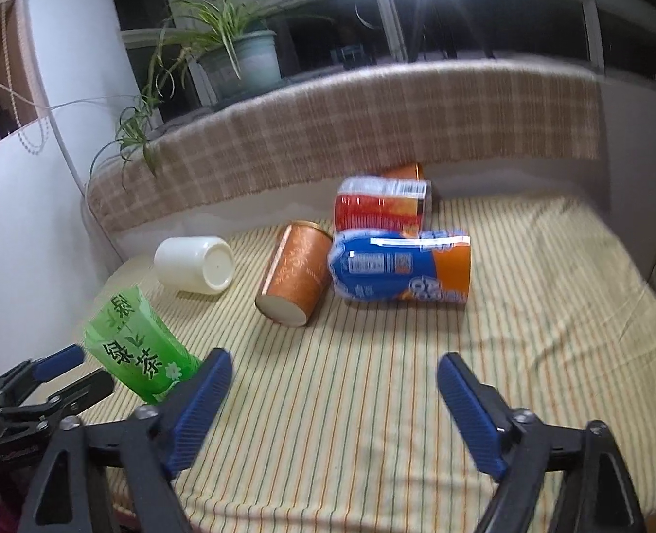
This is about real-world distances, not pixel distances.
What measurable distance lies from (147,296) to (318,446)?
1.192 feet

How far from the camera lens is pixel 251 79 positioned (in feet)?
1.39

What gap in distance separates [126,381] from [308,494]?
0.15m

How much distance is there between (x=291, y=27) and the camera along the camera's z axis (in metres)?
0.86

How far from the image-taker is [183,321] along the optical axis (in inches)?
13.45

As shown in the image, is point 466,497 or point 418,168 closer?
point 466,497

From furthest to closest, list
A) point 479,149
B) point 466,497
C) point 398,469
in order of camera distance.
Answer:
point 479,149, point 398,469, point 466,497

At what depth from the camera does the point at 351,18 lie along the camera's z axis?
2.664 feet

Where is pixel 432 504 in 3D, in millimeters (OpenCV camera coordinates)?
(65, 149, 135)

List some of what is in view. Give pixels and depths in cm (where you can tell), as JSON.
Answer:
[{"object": "orange cup", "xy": [295, 279], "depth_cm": 26.9}, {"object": "blue-orange cup", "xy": [402, 267], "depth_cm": 24.3}, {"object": "white wall", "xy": [13, 223]}, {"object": "red cup", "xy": [381, 206], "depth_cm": 29.5}]

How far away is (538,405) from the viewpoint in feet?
0.53

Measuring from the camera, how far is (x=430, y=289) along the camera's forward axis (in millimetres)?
242

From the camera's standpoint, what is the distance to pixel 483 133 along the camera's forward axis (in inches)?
12.99

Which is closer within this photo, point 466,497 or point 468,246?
point 466,497

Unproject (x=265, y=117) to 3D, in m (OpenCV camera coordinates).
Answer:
(-0.085, -0.201, 0.364)

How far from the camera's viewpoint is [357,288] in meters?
0.26

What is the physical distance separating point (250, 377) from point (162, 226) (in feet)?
1.33

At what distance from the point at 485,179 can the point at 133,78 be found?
0.90 m
